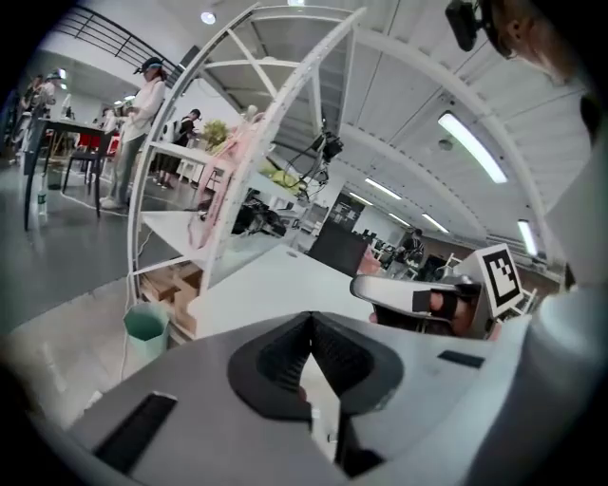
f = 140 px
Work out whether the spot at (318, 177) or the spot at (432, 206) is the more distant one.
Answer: the spot at (432, 206)
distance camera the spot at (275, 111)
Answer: about 0.30 m
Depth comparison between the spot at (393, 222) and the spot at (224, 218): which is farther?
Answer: the spot at (393, 222)
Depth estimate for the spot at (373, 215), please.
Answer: about 4.35 m
